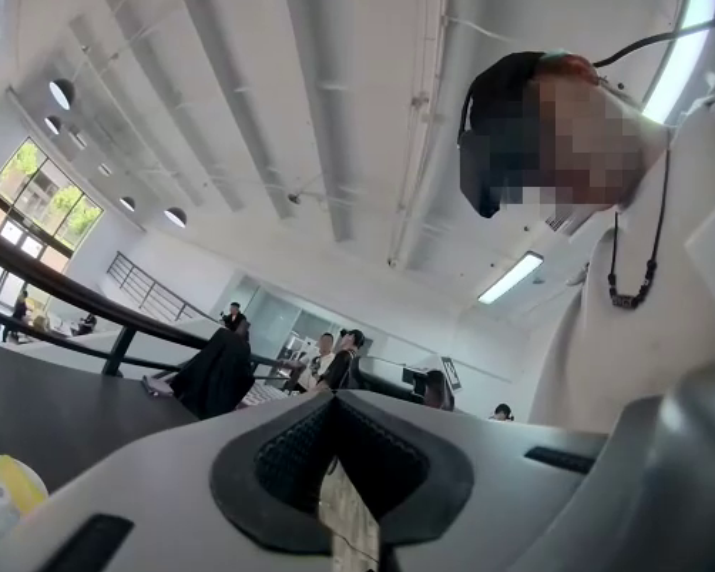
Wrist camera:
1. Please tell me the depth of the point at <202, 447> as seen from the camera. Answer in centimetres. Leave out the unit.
5.1
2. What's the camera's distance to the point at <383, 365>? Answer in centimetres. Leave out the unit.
26.1
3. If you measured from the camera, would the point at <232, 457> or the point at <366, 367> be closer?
point at <232, 457>
